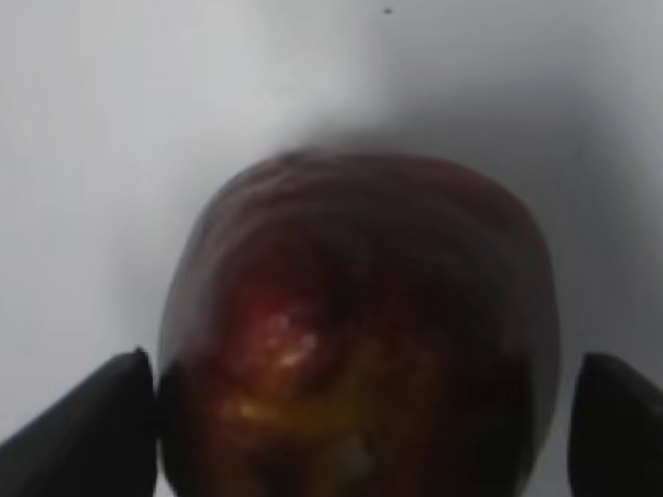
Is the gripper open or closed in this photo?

The gripper is open, with its two dark fingers apart on either side of the view.

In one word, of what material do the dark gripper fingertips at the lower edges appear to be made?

Rubber

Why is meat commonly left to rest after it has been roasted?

Resting allows the meat to retain more of its juices when it is carved.

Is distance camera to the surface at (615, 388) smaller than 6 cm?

no

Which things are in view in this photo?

In view are a rounded, dark red and yellowish object, two dark gripper fingertips, and a pale surface with a few small dark specks.

